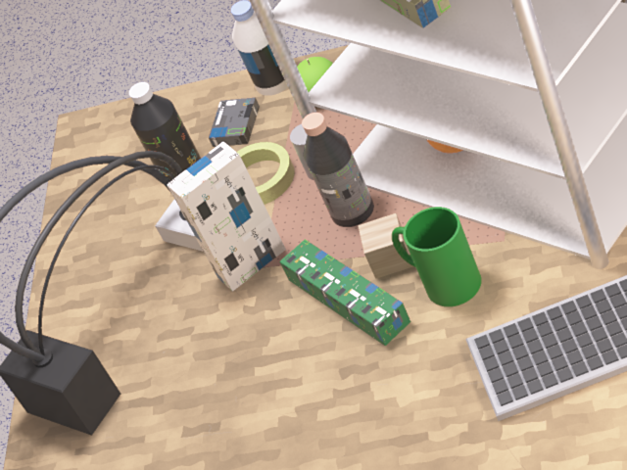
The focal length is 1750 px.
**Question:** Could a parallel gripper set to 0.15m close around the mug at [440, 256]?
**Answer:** yes

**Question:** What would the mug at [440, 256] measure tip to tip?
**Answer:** It measures roughly 0.13m.

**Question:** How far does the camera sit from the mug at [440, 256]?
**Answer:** Approximately 2.15m.

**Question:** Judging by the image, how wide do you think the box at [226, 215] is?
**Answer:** My estimate is 0.10m.

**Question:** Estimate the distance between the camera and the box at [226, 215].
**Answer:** 2.28m, roughly.

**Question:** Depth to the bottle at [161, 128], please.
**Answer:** The bottle at [161, 128] sits about 2.46m away.

